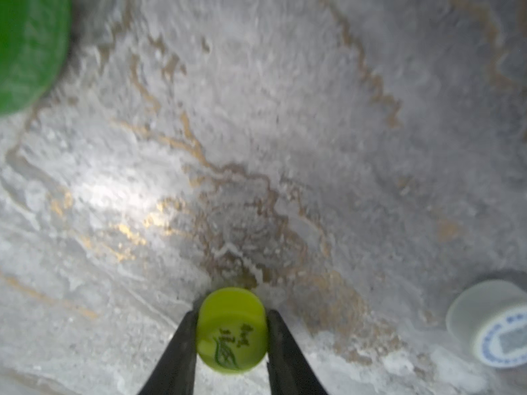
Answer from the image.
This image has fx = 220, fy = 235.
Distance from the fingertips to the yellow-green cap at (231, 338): 1.5 cm.
